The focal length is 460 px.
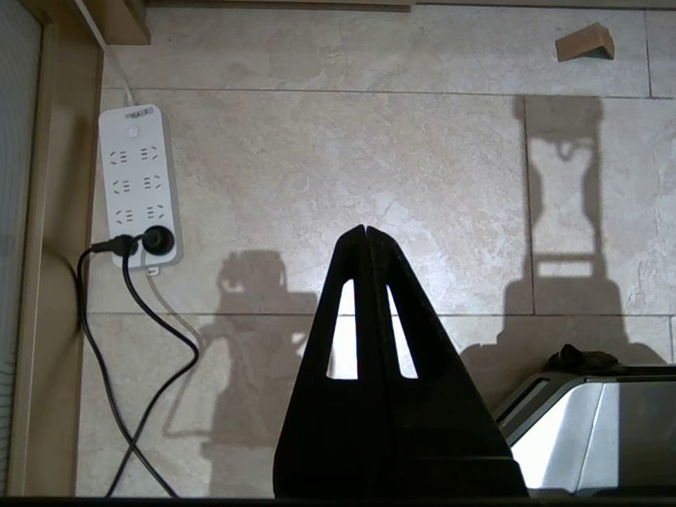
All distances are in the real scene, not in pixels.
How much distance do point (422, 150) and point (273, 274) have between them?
0.28 meters

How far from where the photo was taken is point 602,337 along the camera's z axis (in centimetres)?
66.8

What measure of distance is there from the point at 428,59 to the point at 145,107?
42.1 centimetres

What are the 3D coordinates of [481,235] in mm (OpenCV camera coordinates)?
(208, -26, 676)

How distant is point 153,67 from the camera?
0.68 meters

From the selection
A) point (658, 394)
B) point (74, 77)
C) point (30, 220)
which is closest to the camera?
point (658, 394)

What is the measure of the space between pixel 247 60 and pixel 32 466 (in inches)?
23.78

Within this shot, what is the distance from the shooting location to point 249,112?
0.68m

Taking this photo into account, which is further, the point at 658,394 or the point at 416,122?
the point at 416,122

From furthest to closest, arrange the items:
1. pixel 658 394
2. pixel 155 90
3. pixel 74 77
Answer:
pixel 155 90 → pixel 74 77 → pixel 658 394

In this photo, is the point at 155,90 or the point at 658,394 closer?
the point at 658,394

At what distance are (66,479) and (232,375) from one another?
0.25 metres

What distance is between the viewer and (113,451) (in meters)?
0.61

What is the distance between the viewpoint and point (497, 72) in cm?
70.8

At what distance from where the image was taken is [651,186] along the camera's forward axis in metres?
0.70

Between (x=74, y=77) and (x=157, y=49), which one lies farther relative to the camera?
(x=157, y=49)

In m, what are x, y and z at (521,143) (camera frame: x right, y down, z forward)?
(0.273, -0.163, 0.696)

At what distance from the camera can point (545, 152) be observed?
697 millimetres

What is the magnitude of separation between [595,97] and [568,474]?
1.858ft

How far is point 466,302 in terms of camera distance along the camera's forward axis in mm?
662

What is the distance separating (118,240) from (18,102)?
7.48 inches

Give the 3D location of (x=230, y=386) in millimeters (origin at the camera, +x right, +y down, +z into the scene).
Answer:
(-150, 185, 630)

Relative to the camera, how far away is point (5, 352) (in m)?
0.49
